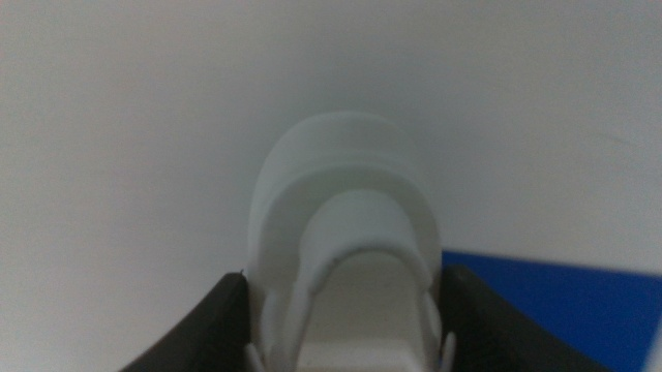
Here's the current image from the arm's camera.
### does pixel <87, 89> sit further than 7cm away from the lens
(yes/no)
Yes.

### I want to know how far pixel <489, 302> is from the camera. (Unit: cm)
9.5cm.

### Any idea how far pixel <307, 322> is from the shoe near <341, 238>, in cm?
2.2cm.

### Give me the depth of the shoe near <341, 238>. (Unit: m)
0.120m.

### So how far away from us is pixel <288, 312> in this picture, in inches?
4.8in.

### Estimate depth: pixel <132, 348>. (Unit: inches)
6.4in.

